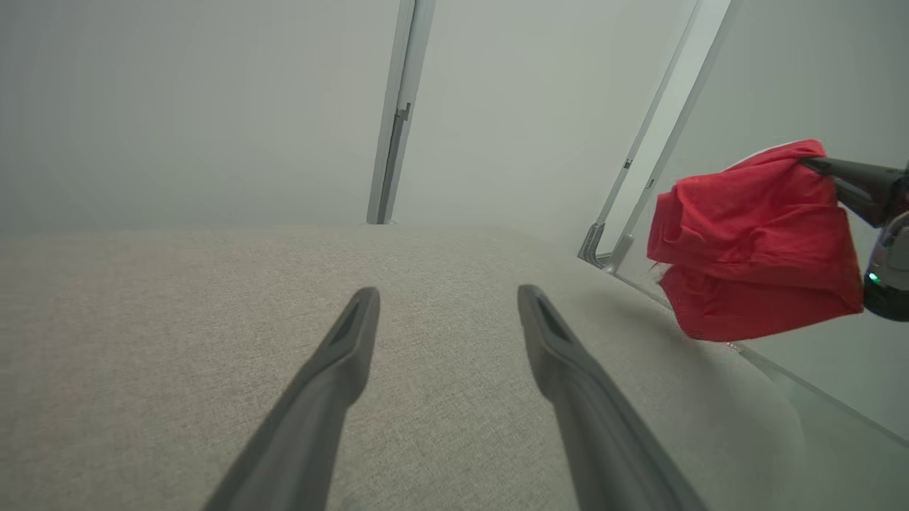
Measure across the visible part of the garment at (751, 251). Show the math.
True size ≈ 15.6 cm
Opposite edges: (730, 168), (772, 334)
Size in the image = √((772 - 730)² + (334 - 168)²) = 171 px
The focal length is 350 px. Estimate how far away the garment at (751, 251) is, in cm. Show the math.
Distance = focal length × true size / size in the image = 350 × 15.6 / 171 = 31.9 cm
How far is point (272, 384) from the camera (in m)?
0.181
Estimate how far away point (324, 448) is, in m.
0.065
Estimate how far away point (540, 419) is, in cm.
21.3
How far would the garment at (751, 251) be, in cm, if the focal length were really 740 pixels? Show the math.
Distance = focal length × true size / size in the image = 740 × 15.6 / 171 = 67.5 cm
